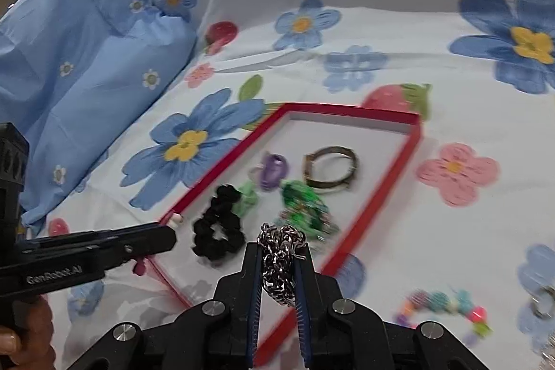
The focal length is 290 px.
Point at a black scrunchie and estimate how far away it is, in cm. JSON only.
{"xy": [219, 213], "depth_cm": 29.5}
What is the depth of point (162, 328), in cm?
7.3
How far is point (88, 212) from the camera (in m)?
0.451
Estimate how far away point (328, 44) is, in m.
0.478
